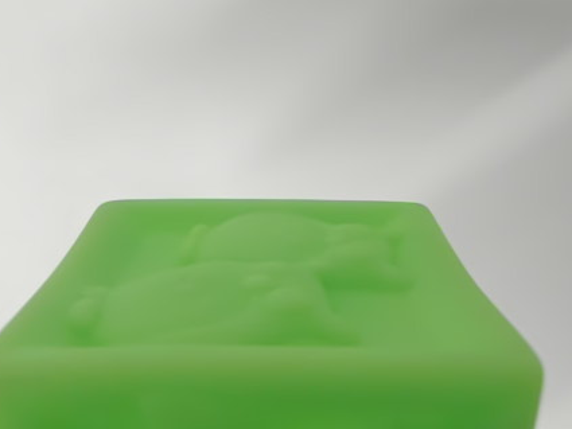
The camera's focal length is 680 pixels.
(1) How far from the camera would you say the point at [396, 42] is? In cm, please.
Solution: About 27.1 cm.
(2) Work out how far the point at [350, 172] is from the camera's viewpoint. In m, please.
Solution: About 0.287 m.
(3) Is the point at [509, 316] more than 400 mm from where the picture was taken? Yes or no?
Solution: No.
